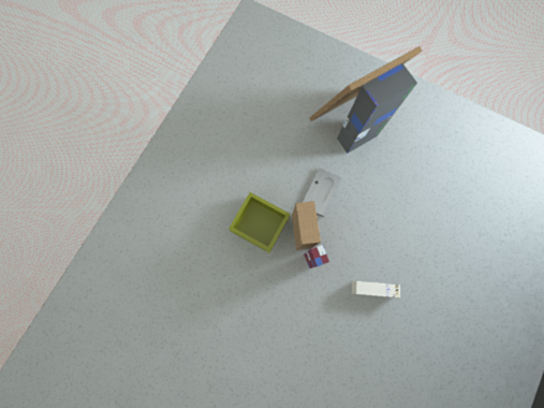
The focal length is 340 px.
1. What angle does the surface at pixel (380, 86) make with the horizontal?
approx. 0 degrees
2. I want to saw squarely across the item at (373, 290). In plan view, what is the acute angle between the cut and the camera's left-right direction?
approx. 88 degrees
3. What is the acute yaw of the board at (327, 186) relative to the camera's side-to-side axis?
approx. 64 degrees
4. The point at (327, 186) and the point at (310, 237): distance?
approx. 17.4 cm
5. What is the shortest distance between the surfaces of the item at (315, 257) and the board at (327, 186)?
approx. 7.2 cm
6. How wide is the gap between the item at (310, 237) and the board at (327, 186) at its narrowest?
approx. 0.7 cm
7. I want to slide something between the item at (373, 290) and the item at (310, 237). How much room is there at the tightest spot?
approx. 10.3 cm
